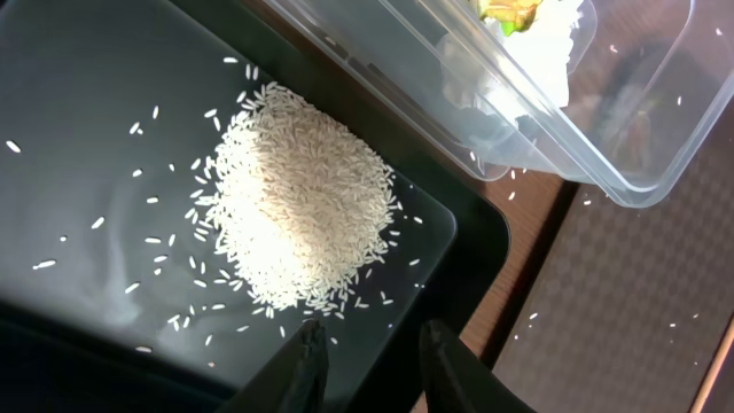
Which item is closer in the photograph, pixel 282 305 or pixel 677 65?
pixel 282 305

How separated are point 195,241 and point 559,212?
0.798 ft

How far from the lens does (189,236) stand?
0.624 feet

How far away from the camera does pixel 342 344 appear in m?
0.229

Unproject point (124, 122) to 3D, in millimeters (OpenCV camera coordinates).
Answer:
(-115, -40, 173)

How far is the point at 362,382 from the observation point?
0.238m

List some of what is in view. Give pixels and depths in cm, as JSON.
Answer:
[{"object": "shallow black tray", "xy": [70, 103], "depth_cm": 16.5}]

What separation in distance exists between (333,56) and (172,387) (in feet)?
0.647

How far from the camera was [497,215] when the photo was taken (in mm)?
210

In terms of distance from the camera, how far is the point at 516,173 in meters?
0.256

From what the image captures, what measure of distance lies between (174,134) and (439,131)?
5.70 inches

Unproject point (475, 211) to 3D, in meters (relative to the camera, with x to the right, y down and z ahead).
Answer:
(0.063, 0.003, 0.222)

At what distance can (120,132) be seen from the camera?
17.3cm

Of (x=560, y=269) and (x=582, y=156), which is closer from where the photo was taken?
(x=582, y=156)

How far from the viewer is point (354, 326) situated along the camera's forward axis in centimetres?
23.0

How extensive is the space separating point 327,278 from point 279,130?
0.088 m

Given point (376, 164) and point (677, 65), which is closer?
point (376, 164)

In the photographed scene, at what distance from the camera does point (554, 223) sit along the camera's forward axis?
0.273 metres
